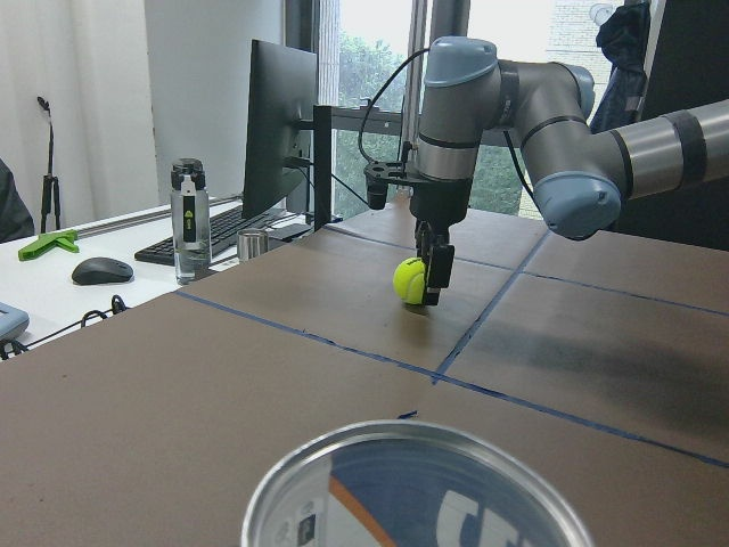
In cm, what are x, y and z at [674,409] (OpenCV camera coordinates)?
(31.7, 13.6, 54.0)

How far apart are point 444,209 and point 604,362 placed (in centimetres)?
26.1

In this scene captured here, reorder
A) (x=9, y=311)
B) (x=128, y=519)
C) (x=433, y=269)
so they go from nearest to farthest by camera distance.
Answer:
(x=128, y=519) → (x=433, y=269) → (x=9, y=311)

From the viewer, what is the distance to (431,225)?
0.65 meters

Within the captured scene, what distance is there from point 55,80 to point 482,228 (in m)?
2.03

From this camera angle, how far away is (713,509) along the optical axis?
41.3cm

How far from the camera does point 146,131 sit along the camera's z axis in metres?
2.23

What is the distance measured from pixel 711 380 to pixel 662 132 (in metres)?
0.29

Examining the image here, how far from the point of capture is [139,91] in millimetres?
2184

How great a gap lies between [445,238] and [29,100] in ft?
8.10

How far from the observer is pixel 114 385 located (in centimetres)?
52.8

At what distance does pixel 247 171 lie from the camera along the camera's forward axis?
3.170ft

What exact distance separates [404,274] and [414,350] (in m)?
0.14

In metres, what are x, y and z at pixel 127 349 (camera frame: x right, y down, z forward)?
(-0.268, 0.082, 0.597)

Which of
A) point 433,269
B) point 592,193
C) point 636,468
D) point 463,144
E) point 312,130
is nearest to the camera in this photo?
point 636,468

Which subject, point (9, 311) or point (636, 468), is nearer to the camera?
point (636, 468)

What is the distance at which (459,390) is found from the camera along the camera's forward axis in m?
0.55

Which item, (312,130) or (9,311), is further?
(312,130)

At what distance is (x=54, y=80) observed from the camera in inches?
87.87

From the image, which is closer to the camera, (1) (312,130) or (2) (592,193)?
(2) (592,193)

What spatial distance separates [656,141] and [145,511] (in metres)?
0.54

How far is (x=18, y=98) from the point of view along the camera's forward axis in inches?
94.03

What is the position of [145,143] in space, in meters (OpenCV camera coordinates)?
(-0.934, -0.568, 2.252)
